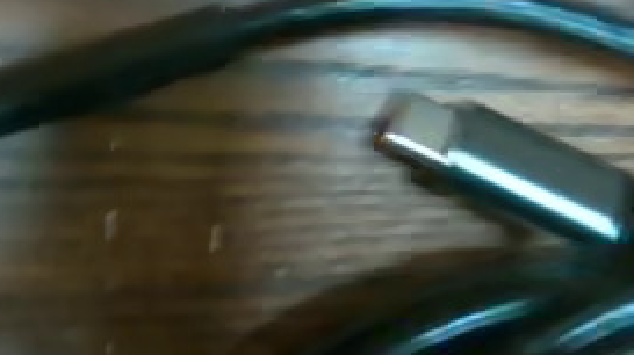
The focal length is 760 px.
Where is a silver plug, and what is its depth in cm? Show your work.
Position in the image: (507, 170)
Edge pixels: (510, 212), (544, 136)
Apparent span = √((544 − 510)² + (212 − 136)²) = 83 px
Physical span ≈ 1.0 cm
Depth = focal length × physical span / apparent span = 760 × 1.0 / 83 = 9.2 cm
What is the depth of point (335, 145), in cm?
9.3
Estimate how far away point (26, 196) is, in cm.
9.1
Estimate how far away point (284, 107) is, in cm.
9.1
